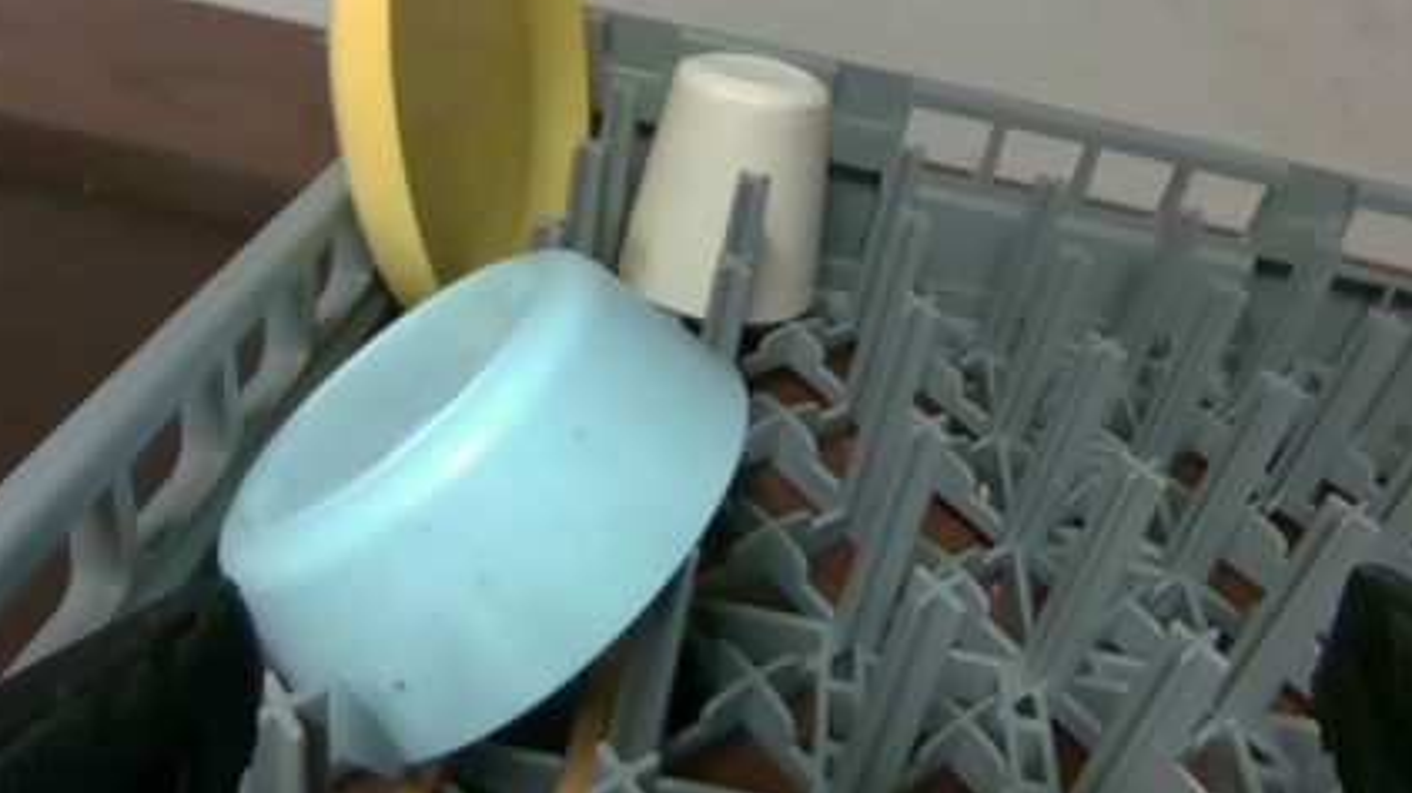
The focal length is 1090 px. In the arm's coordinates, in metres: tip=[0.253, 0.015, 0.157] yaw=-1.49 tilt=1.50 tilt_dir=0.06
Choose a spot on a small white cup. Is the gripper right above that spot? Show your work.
Small white cup: pixel (747, 115)
Going straight down, the gripper lands: below the image
Error right in the image ≈ 0.001 m
Error up in the image ≈ 0.288 m
Image right, in the arm's axes = (cos(yaw), sin(yaw)) = (cos(-1.49), sin(-1.49)) = (0.081, -0.997)
Image up, in the arm's axes = (-sin(yaw), cos(yaw)) = (0.997, 0.081)
Move = error right × image right + error up × image up = 0.001 × (0.081, -0.997) + 0.288 × (0.997, 0.081) = (0.287, 0.022) m
New position = tip + move = (0.253, 0.015) + (0.287, 0.022) = (0.540, 0.037) m
Length of the move = √(0.287² + 0.022²) = 0.288 m
Lined up (within 0.02 m)? 0.288 ≥ 0.02, so no
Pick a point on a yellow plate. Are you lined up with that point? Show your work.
Yellow plate: pixel (456, 25)
Going straight down, the gripper lands: below the image
Error right in the image ≈ -0.098 m
Error up in the image ≈ 0.285 m
Image right, in the arm's axes = (cos(yaw), sin(yaw)) = (cos(-1.49), sin(-1.49)) = (0.081, -0.997)
Image up, in the arm's axes = (-sin(yaw), cos(yaw)) = (0.997, 0.081)
Move = error right × image right + error up × image up = -0.098 × (0.081, -0.997) + 0.285 × (0.997, 0.081) = (0.276, 0.121) m
New position = tip + move = (0.253, 0.015) + (0.276, 0.121) = (0.529, 0.136) m
Length of the move = √(0.276² + 0.121²) = 0.301 m
Lined up (within 0.02 m)? 0.301 ≥ 0.02, so no
